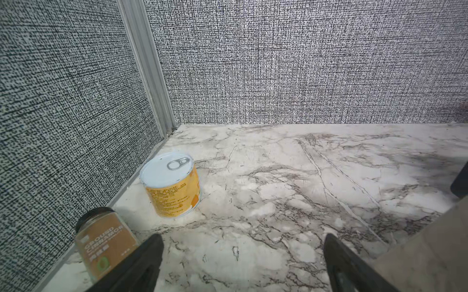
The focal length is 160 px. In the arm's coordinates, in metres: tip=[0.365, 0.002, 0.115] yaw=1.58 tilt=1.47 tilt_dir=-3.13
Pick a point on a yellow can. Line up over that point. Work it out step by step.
Yellow can: at (168, 174)
Spot straight below the gripper: below the image
Offset right in the image ≈ -0.100 m
Offset up in the image ≈ 0.120 m
Image right, in the arm's axes = (cos(yaw), sin(yaw)) = (cos(1.58), sin(1.58)) = (-0.009, 1.000)
Image up, in the arm's axes = (-sin(yaw), cos(yaw)) = (-1.000, -0.009)
Move = offset right × image right + offset up × image up = -0.100 × (-0.009, 1.000) + 0.120 × (-1.000, -0.009) = (-0.119, -0.101) m
New position = tip + move = (0.365, 0.002) + (-0.119, -0.101) = (0.246, -0.099) m
Length of the move = √((-0.119)² + (-0.101)²) = 0.156 m
Lined up before moving (within 0.02 m)? 0.156 ≥ 0.02, so no
